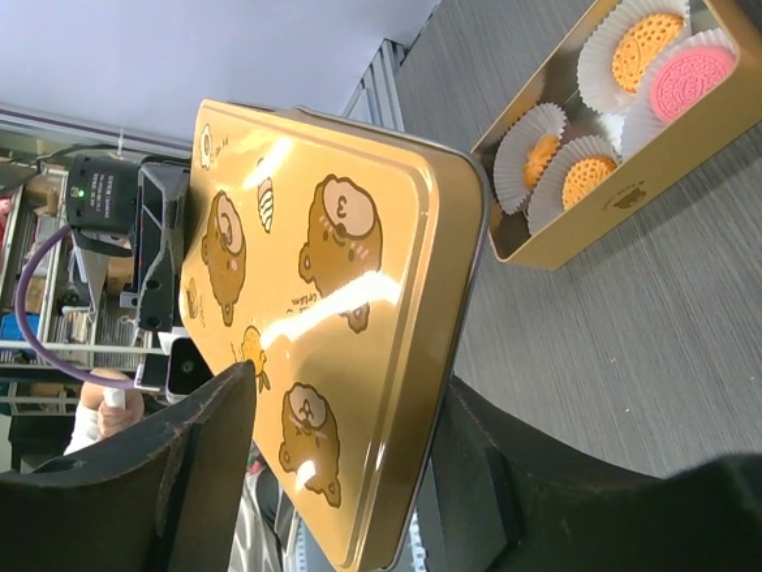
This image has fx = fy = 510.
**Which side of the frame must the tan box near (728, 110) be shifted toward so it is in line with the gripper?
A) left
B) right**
A

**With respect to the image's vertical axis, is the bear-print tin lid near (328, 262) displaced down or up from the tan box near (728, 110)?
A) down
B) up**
A

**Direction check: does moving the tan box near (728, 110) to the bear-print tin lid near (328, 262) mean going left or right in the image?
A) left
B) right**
A

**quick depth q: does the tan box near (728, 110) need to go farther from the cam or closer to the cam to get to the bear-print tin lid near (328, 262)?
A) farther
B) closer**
B

